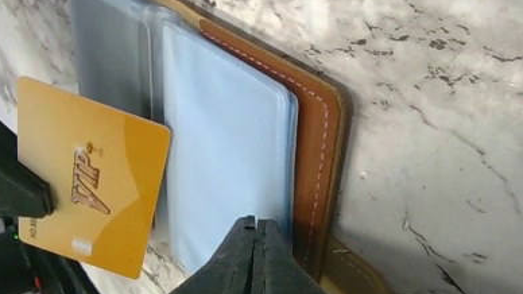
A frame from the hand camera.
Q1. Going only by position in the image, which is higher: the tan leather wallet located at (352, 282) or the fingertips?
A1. the fingertips

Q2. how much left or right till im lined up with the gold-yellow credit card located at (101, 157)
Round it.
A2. 6 cm left

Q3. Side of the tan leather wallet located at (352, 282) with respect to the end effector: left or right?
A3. right

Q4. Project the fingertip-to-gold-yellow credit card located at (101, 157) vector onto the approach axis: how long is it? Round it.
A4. approximately 4 cm

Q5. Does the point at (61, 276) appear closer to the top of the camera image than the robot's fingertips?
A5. no

